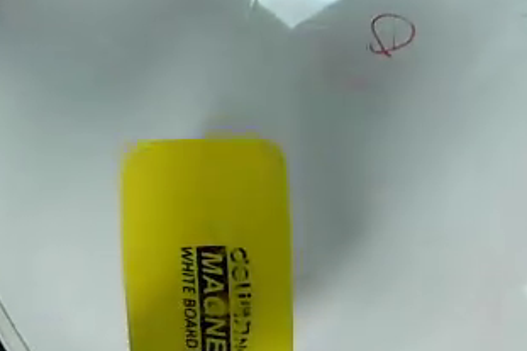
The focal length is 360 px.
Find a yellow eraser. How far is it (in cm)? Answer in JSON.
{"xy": [207, 228], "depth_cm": 9.3}
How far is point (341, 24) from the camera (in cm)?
21.1
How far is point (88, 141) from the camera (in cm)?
21.9
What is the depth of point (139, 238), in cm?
9.2
